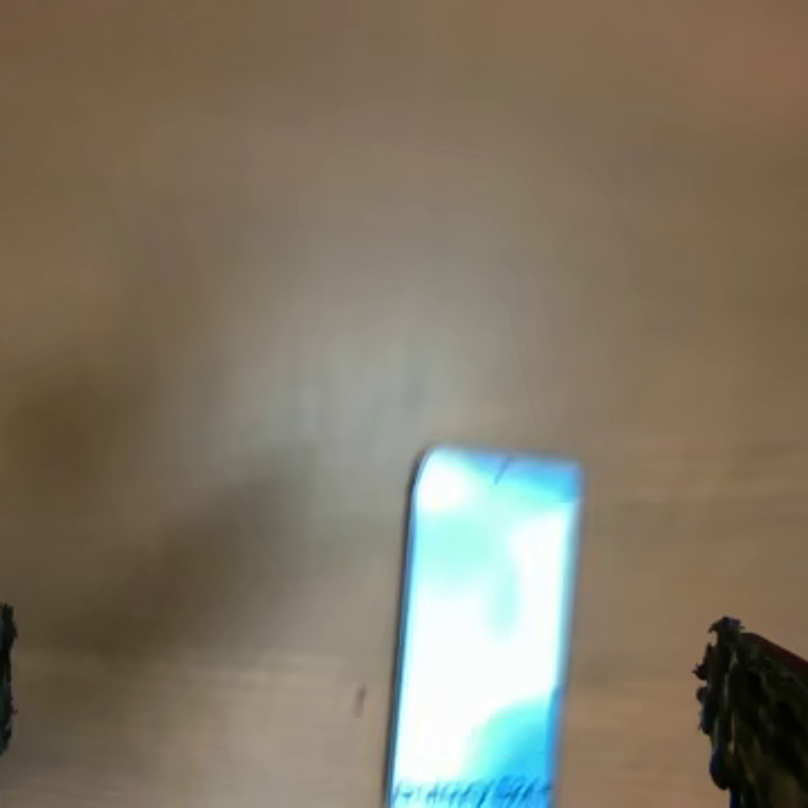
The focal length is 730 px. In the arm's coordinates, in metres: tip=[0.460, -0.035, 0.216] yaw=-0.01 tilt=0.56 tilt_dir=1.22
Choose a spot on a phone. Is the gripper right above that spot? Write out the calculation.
Phone: pixel (494, 503)
Where the gripper would land: (255, 517)
Offset right in the picture ≈ 0.104 m
Offset up in the picture ≈ 0.006 m
Picture right, in the arm's axes = (cos(yaw), sin(yaw)) = (cos(-0.01), sin(-0.01)) = (1.000, -0.010)
Picture up, in the arm's axes = (-sin(yaw), cos(yaw)) = (0.010, 1.000)
Move = offset right × picture right + offset up × picture up = 0.104 × (1.000, -0.010) + 0.006 × (0.010, 1.000) = (0.104, 0.005) m
New position = tip + move = (0.460, -0.035) + (0.104, 0.005) = (0.564, -0.030) m
Distance to move = √(0.104² + 0.005²) = 0.104 m
Lined up (within 0.02 m)? 0.104 ≥ 0.02, so no
